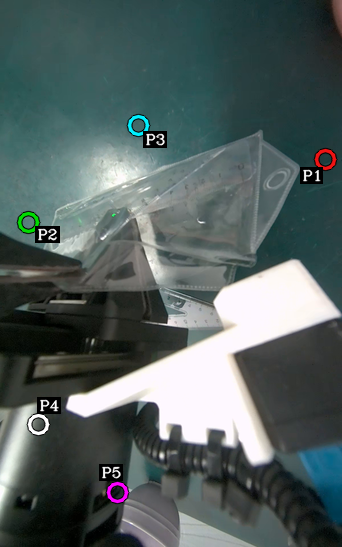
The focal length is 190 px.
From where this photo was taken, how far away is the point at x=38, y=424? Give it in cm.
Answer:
Around 8 cm
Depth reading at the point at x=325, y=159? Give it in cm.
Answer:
Around 10 cm
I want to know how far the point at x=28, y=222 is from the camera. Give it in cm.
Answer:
Around 20 cm
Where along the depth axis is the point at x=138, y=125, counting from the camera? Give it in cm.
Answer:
Around 13 cm
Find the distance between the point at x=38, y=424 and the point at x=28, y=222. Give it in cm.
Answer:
Around 19 cm
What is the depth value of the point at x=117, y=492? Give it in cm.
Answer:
Around 9 cm
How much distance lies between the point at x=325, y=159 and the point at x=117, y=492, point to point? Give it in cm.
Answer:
Around 19 cm
